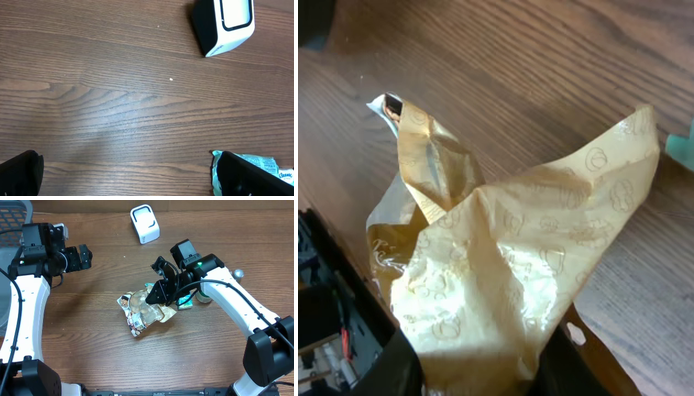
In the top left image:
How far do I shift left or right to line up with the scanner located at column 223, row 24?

172 millimetres to the right.

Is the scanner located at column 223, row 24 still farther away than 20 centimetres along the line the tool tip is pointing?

Yes.

